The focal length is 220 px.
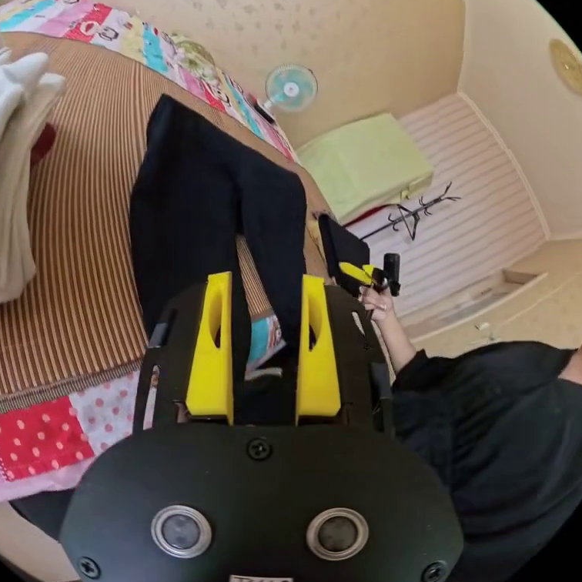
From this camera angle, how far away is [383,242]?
219.4 cm

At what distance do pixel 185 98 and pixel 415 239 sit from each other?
229.7cm

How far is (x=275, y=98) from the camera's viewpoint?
1029 millimetres

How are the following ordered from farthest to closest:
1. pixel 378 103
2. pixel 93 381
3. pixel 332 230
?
pixel 378 103, pixel 332 230, pixel 93 381

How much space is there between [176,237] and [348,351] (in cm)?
29.9

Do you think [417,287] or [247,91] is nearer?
[247,91]

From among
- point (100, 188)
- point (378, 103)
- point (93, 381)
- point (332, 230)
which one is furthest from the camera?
point (378, 103)

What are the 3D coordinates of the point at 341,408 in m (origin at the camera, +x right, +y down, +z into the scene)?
(0.017, 0.038, 0.065)

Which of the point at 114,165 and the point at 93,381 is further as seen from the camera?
the point at 114,165

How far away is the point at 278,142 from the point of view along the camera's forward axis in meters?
1.05

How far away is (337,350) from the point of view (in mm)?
82

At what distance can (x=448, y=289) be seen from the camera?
6.504 ft

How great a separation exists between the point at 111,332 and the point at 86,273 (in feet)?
0.23

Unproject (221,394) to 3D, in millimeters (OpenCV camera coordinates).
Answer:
(-22, 34, 64)

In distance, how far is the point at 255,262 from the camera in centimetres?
44.0

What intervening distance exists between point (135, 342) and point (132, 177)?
0.824ft

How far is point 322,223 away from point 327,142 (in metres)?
1.53

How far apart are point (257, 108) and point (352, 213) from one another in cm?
128.1

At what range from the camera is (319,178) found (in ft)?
6.27

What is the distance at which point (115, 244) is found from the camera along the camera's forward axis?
8.09 inches

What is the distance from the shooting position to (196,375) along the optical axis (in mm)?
68

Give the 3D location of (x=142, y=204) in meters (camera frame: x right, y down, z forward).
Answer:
(-0.210, -0.123, 0.247)
